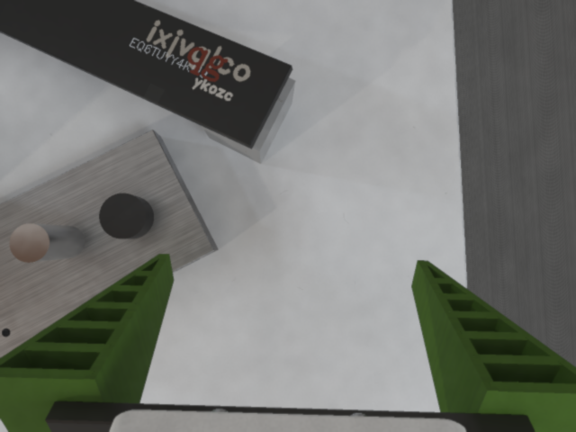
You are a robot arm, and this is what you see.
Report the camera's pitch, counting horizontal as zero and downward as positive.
86°
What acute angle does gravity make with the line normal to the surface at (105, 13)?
11°
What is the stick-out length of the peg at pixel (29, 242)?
3.7 cm
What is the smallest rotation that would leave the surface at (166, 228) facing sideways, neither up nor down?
90°
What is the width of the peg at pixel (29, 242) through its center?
1.8 cm
